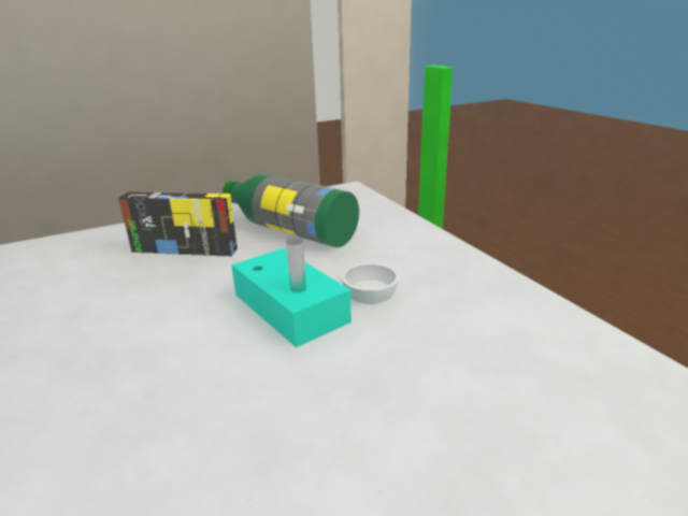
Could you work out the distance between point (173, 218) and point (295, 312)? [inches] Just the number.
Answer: 9.5
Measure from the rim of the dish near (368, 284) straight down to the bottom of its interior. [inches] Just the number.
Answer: 0.6
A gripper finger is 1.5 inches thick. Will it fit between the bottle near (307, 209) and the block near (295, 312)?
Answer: yes
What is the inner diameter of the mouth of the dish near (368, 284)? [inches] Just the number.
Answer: 2.0
